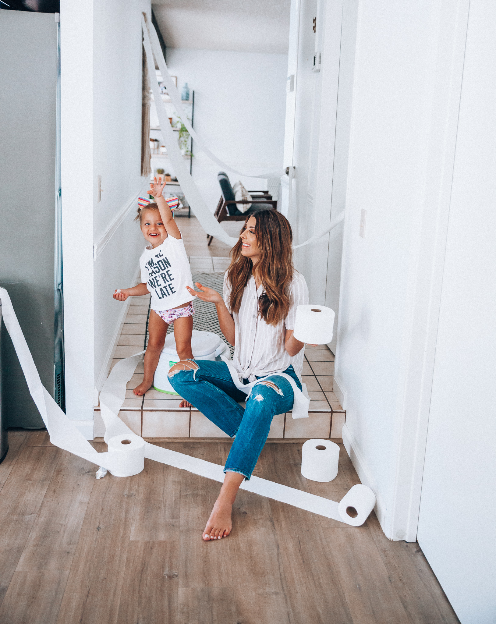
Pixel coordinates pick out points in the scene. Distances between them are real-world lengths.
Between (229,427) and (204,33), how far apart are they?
6.44 metres

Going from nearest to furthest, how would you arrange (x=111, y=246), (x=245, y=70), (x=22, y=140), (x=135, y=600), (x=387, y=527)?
(x=135, y=600) < (x=387, y=527) < (x=22, y=140) < (x=111, y=246) < (x=245, y=70)

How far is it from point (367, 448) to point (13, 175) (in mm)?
1673

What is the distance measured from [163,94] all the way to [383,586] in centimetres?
794

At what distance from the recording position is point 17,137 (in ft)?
7.07

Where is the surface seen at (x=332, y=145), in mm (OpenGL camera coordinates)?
(475, 931, -3209)

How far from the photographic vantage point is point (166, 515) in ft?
6.19

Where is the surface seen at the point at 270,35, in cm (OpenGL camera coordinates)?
(28, 347, -721)

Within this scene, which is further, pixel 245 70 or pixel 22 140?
pixel 245 70

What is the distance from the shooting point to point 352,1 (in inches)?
115

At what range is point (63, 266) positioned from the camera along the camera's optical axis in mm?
2213

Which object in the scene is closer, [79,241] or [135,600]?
[135,600]

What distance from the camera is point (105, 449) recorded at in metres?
2.28

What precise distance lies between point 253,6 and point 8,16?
14.4 feet

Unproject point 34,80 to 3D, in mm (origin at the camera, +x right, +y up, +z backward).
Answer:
(-785, 851, -2107)

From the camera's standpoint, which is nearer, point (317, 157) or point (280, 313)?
point (280, 313)

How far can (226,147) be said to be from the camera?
8.77 m

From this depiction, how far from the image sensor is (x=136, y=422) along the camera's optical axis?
7.68 ft

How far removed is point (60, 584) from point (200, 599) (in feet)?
1.27

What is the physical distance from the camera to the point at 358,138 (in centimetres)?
221

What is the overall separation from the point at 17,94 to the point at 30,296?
0.76 meters

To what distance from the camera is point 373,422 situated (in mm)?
2002

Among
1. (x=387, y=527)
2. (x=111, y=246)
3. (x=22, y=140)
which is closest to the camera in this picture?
(x=387, y=527)
